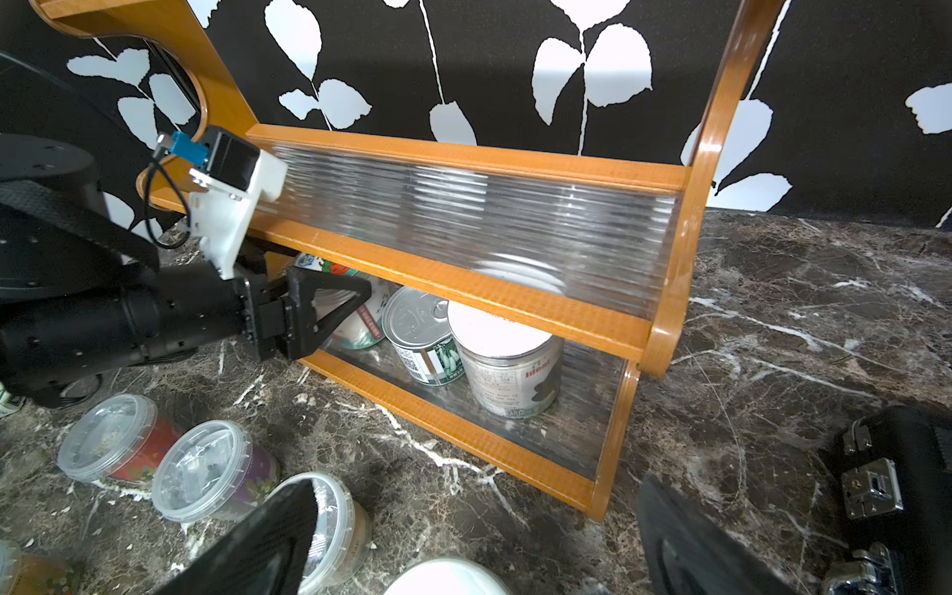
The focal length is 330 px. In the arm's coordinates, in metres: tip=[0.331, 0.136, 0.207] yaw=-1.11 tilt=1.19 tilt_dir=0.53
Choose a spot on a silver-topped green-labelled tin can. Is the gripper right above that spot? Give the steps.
Silver-topped green-labelled tin can: at (422, 329)
Spot straight below the gripper: (518, 572)
Offset right in the picture ≈ -0.063 m
Offset up in the picture ≈ 0.150 m
Picture right, in the arm's axes = (cos(yaw), sin(yaw)) = (cos(-1.11), sin(-1.11)) = (0.445, -0.896)
Picture up, in the arm's axes = (-sin(yaw), cos(yaw)) = (0.896, 0.445)
Move = offset right × picture right + offset up × picture up = -0.063 × (0.445, -0.896) + 0.150 × (0.896, 0.445) = (0.106, 0.123) m
New position = tip + move = (0.331, 0.136) + (0.106, 0.123) = (0.437, 0.259) m
Length of the move = √(0.106² + 0.123²) = 0.162 m
Lined up (within 0.02 m)? 0.162 ≥ 0.02, so no
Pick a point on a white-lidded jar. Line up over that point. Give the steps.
White-lidded jar: at (503, 355)
Spot straight below the gripper: (518, 572)
Offset right in the picture ≈ 0.007 m (measured in the arm's xy plane; from this camera angle, the point appears left of the landing spot)
Offset up in the picture ≈ 0.093 m
Picture right, in the arm's axes = (cos(yaw), sin(yaw)) = (cos(-1.11), sin(-1.11)) = (0.445, -0.896)
Picture up, in the arm's axes = (-sin(yaw), cos(yaw)) = (0.896, 0.445)
Move = offset right × picture right + offset up × picture up = 0.007 × (0.445, -0.896) + 0.093 × (0.896, 0.445) = (0.086, 0.035) m
New position = tip + move = (0.331, 0.136) + (0.086, 0.035) = (0.417, 0.171) m
Length of the move = √(0.086² + 0.035²) = 0.093 m
Lined up to begin with (within 0.02 m)? 0.093 ≥ 0.02, so no
